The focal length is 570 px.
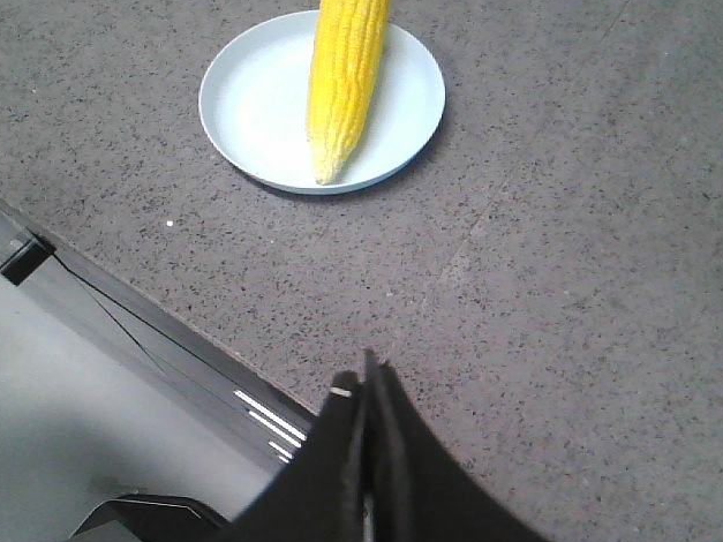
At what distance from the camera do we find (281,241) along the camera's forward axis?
1.258ft

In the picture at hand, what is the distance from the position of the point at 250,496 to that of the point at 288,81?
82.8 cm

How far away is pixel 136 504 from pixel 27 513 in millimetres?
193

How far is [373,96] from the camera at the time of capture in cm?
44.6

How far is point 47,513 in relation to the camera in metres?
1.040

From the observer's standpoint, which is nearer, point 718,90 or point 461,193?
point 461,193

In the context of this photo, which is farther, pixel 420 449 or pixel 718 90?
pixel 718 90

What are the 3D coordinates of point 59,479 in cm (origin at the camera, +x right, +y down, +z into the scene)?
(-56.0, 38.5, 106.7)

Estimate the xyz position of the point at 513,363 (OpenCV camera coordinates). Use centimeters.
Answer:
(9.1, 5.5, 34.1)

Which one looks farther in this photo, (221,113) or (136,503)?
(136,503)

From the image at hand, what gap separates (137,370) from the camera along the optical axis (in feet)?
3.804

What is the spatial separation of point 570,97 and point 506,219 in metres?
0.132

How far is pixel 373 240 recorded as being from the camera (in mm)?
384

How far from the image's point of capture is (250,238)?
0.385 metres

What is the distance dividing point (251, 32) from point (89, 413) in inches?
36.37

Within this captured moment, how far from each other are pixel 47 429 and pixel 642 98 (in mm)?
1144

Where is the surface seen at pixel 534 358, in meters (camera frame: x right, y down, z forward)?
(0.103, 0.052, 0.343)

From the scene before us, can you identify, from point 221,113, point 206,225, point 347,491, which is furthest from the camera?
point 221,113

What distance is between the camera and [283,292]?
36.5 cm

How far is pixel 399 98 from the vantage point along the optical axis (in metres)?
0.443

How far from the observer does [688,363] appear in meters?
0.341

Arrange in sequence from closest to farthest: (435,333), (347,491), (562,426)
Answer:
(347,491) < (562,426) < (435,333)

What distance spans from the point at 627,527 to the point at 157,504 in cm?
94.8
